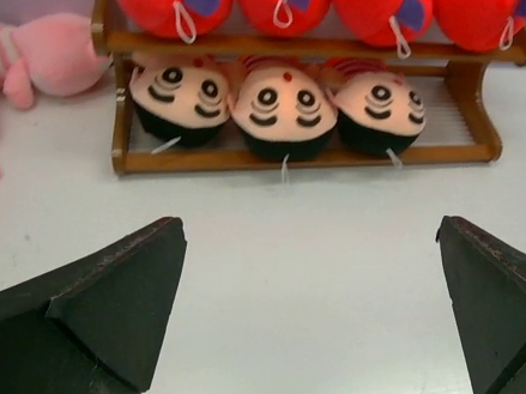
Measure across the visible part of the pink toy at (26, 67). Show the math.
Physical size ≈ 9.8 cm
Edges: (24, 24), (29, 106)
Size in the image = √((29 - 24)² + (106 - 24)²) = 82 px
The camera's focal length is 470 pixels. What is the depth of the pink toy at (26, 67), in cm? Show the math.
Depth = focal length · physical size / size in the image = 470 · 9.8 / 82 = 56.2 cm
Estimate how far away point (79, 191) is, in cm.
50.9
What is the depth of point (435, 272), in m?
0.530
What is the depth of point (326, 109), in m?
0.525
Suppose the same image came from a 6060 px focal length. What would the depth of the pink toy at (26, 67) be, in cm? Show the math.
Depth = focal length · physical size / size in the image = 6060 · 9.8 / 82 = 724.2 cm
